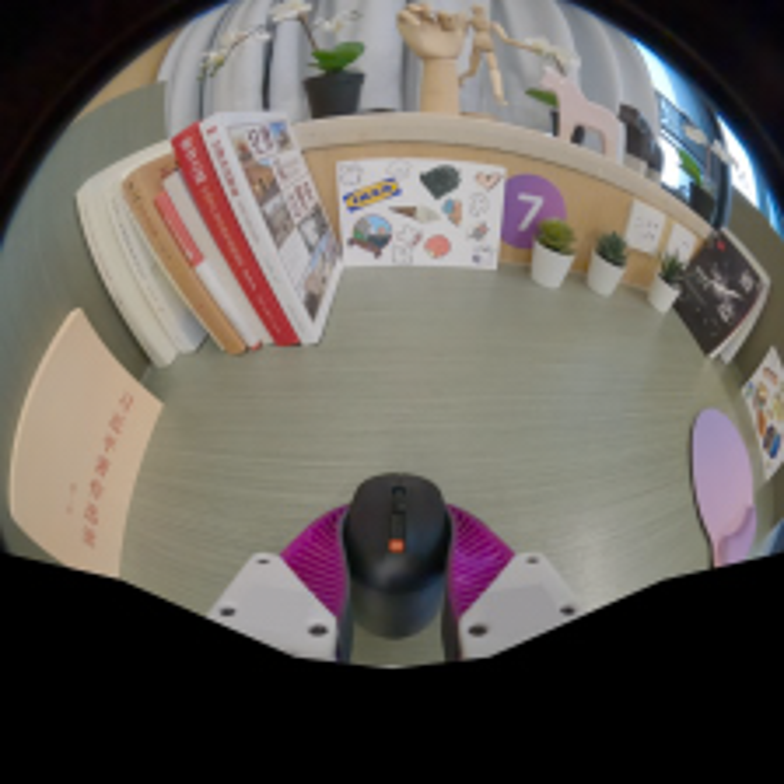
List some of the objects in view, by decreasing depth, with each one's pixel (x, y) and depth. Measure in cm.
sticker sheet: [393, 211]; 33.8 cm
small potted succulent: [607, 267]; 32.9 cm
purple round sign: [530, 201]; 32.0 cm
small potted succulent: [554, 239]; 31.7 cm
red and white book: [271, 190]; 21.0 cm
red and white book: [218, 204]; 17.4 cm
red and white book: [176, 208]; 16.7 cm

